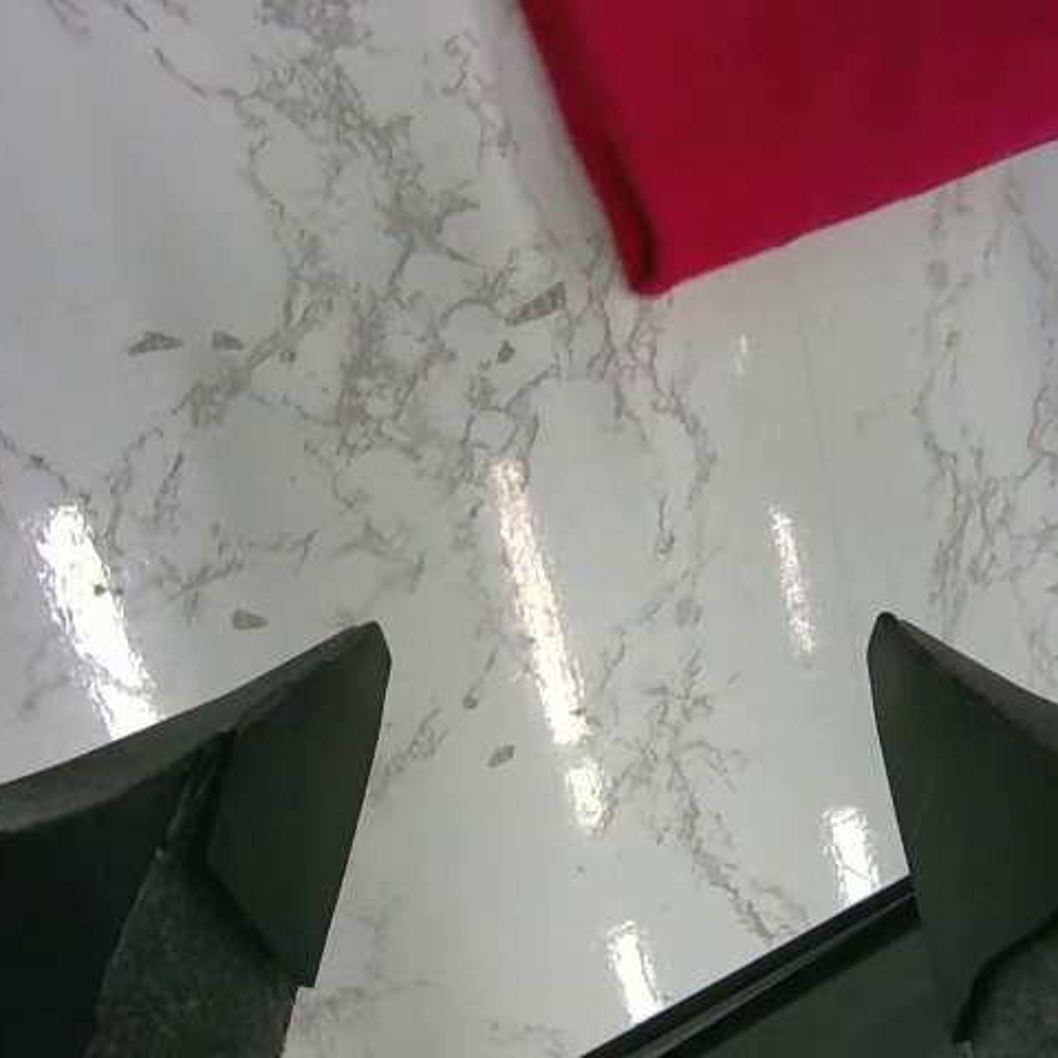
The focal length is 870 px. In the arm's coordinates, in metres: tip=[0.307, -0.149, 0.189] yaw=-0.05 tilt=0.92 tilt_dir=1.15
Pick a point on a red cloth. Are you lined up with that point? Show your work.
Red cloth: at (737, 126)
Going straight down, the gripper lands at: (422, 566)
Gap right in the picture ≈ 0.111 m
Gap up in the picture ≈ 0.161 m
Picture right, in the arm's axes = (cos(yaw), sin(yaw)) = (cos(-0.05), sin(-0.05)) = (0.999, -0.050)
Picture up, in the arm's axes = (-sin(yaw), cos(yaw)) = (0.050, 0.999)
Move = gap right · picture right + gap up · picture up = 0.111 · (0.999, -0.050) + 0.161 · (0.050, 0.999) = (0.119, 0.155) m
Target = tip + move = (0.307, -0.149) + (0.119, 0.155) = (0.426, 0.006) m
Length of the move = √(0.119² + 0.155²) = 0.195 m
Lined up (within 0.02 m)? 0.195 ≥ 0.02, so no
